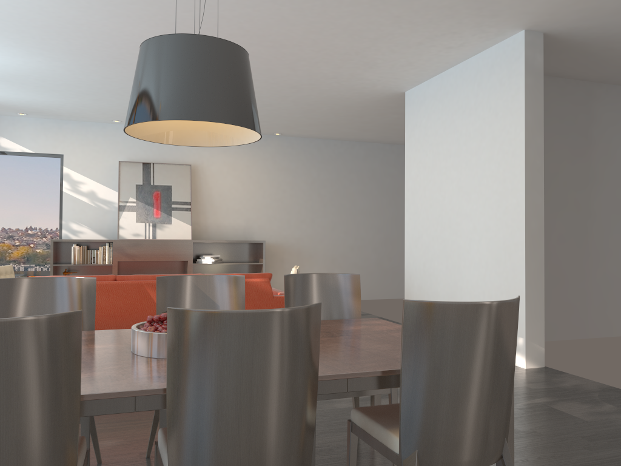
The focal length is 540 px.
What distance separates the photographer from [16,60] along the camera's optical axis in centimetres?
598

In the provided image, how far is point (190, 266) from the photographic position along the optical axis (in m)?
8.92

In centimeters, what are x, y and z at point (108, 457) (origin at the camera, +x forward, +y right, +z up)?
(286, -108, -122)

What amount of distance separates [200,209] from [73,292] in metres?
6.98

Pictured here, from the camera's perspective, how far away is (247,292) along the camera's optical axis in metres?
5.01

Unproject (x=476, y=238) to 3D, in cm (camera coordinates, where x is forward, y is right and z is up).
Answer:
(565, 175, -11)

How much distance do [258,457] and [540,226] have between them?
13.9ft

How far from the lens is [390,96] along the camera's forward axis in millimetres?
7347

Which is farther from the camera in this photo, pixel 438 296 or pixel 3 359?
pixel 438 296

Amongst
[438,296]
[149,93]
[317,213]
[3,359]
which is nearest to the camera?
[3,359]

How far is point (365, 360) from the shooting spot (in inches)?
80.0

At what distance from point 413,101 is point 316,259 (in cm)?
429

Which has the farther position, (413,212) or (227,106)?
(413,212)

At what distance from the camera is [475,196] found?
18.7 feet

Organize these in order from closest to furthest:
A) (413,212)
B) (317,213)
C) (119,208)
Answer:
(413,212) < (119,208) < (317,213)

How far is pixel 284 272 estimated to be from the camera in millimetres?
10165

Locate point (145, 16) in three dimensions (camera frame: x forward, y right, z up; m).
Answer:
(4.78, -1.47, 1.88)

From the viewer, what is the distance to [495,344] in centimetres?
178

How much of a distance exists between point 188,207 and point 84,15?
4814mm

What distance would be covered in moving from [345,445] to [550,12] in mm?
3948

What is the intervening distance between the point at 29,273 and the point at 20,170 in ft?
5.52

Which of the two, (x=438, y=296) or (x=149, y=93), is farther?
(x=438, y=296)

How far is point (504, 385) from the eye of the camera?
1842 mm
